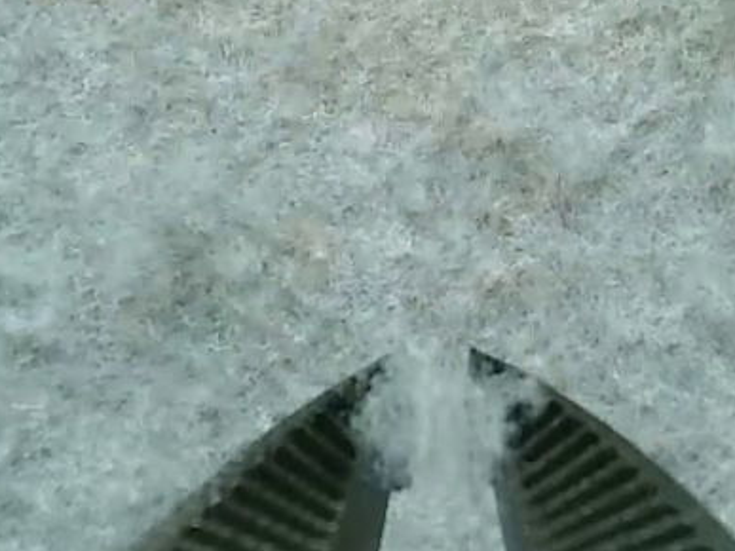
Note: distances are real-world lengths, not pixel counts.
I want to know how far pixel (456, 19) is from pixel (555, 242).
roughly 53 millimeters
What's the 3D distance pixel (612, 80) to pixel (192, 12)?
roughly 89 millimeters
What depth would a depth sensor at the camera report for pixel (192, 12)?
roughly 185 millimeters
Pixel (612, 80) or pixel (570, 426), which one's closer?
pixel (570, 426)
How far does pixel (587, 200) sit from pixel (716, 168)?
roughly 26 millimeters
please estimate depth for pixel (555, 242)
roughly 161 millimeters
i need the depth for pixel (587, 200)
roughly 163 millimeters
